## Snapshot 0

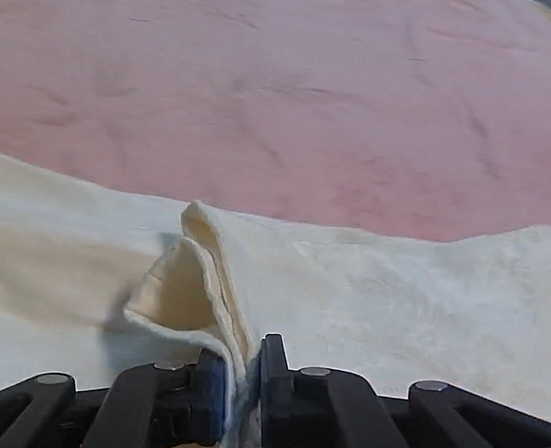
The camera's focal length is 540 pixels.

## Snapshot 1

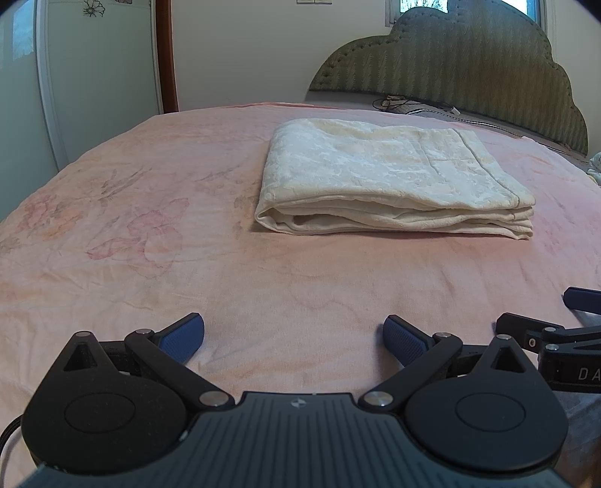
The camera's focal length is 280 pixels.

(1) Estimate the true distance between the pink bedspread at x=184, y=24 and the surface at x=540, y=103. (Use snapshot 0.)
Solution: 0.348 meters
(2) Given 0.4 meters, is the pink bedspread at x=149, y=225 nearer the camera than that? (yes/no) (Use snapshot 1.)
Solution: yes
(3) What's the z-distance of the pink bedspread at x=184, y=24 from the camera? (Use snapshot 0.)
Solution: 0.351 meters
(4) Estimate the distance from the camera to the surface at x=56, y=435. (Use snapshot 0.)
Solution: 0.079 meters
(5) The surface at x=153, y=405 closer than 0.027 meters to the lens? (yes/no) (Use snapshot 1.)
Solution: no
